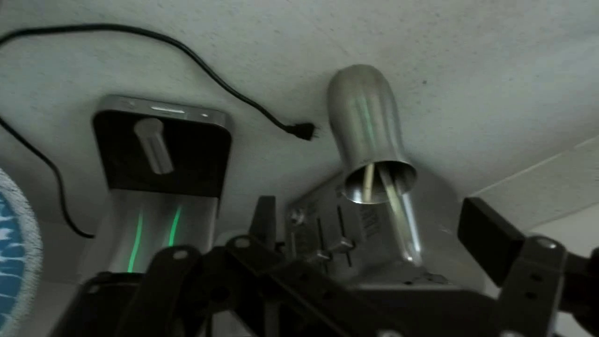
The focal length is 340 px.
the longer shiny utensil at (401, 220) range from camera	18.4 inches
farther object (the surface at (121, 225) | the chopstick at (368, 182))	the surface at (121, 225)
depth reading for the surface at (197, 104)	18.0 inches
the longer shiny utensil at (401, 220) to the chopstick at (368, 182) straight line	4.8 inches
